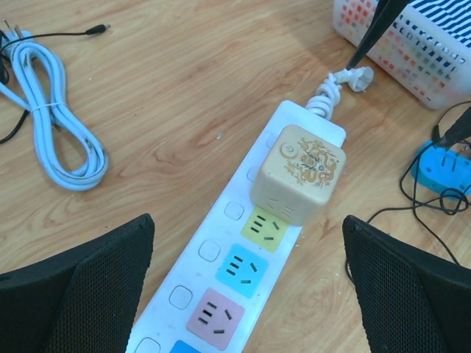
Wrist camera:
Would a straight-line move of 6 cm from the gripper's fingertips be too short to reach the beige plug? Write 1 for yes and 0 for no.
1
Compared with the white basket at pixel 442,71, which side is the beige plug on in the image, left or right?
left
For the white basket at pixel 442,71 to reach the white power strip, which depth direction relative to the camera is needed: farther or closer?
closer
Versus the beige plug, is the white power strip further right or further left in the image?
left
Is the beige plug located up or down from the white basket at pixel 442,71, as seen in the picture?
down
